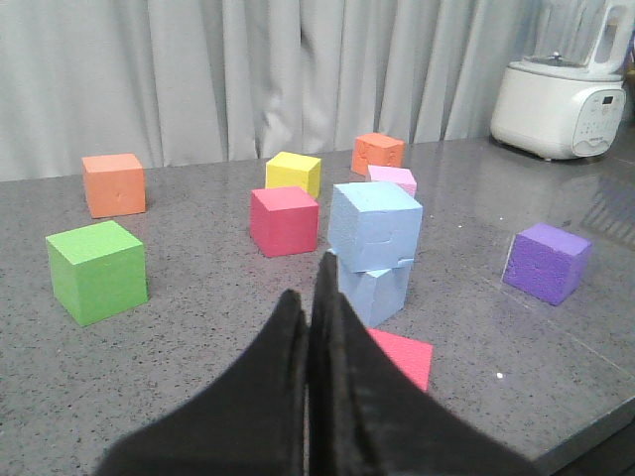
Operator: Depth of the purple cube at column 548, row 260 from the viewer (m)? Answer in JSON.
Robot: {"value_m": 0.506}
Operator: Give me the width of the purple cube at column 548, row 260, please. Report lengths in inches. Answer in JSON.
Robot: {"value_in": 3.1}
